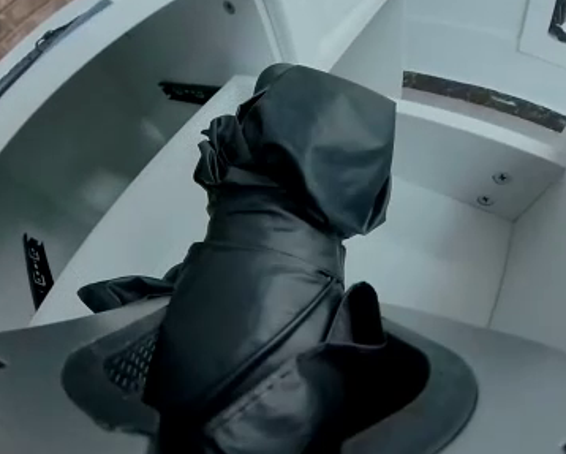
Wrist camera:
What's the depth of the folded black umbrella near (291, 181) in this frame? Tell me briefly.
It's roughly 92 millimeters from the lens.

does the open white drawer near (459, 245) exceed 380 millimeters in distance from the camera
No

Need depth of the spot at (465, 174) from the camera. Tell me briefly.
Maybe 157 millimeters.

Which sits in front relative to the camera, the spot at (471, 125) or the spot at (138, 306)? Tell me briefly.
The spot at (138, 306), by the look of it.

